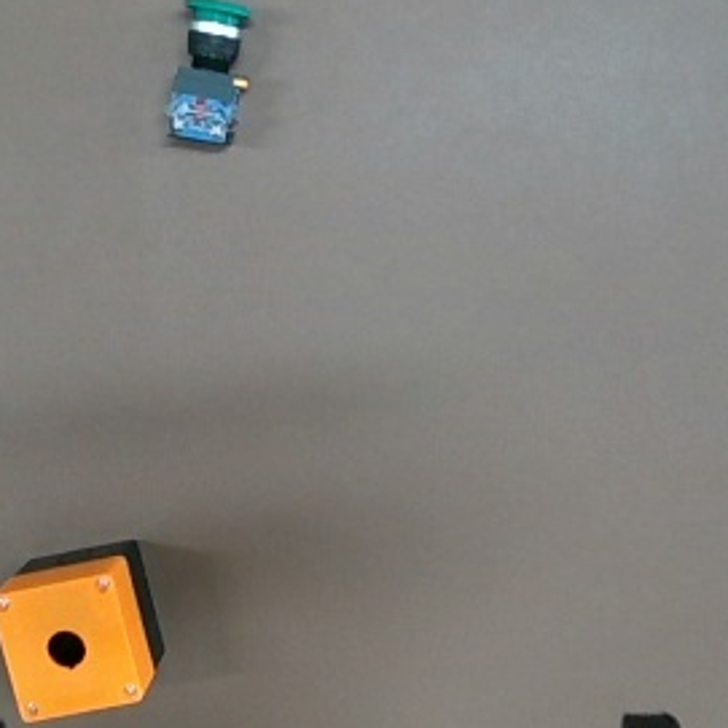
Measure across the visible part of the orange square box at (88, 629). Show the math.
Actual size ≈ 8.7 cm
Edges: (4, 651), (155, 613)
Apparent size = √((155 - 4)² + (651 - 613)²) = 156 px
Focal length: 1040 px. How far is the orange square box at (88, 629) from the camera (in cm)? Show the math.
Distance from the camera = focal length × actual size / apparent size = 1040 × 8.7 / 156 = 58.0 cm
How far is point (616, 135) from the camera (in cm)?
60.6
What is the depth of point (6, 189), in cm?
61.3
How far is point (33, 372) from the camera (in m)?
0.628
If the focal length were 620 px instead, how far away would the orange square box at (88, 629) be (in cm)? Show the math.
Distance from the camera = focal length × actual size / apparent size = 620 × 8.7 / 156 = 34.6 cm
